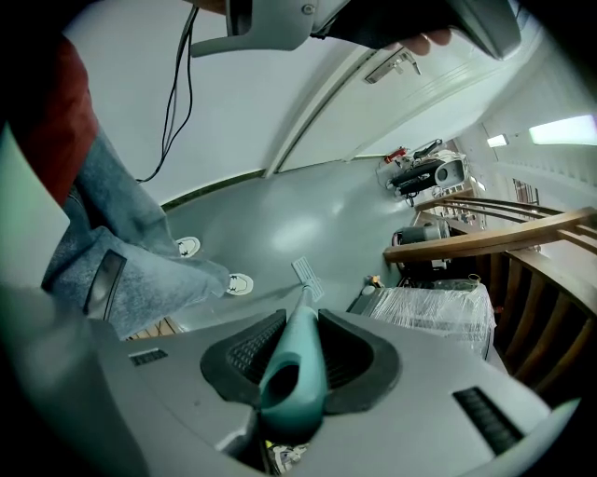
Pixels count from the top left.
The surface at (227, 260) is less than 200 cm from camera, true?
Yes

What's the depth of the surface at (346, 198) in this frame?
Its depth is about 166 cm.

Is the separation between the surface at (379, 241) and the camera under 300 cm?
Yes

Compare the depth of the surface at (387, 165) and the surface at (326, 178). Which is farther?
I think the surface at (387, 165).

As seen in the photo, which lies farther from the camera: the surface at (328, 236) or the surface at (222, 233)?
The surface at (328, 236) is further.

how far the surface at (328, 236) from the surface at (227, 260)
roughly 95 cm

